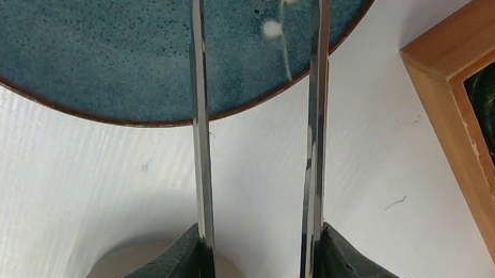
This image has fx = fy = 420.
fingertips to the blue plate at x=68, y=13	12.3 cm
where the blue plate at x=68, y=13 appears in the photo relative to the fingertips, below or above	above
